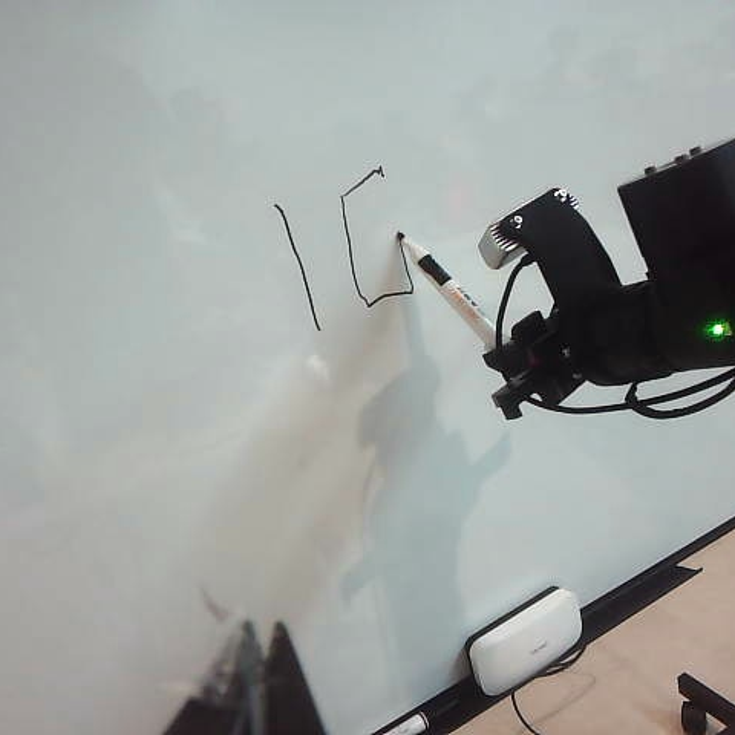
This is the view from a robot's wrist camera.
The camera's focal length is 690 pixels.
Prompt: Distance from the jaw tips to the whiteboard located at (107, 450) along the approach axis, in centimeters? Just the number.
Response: 34.3

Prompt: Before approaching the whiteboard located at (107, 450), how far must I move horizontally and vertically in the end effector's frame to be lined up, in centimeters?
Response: 15.2 to the left / 21.4 down

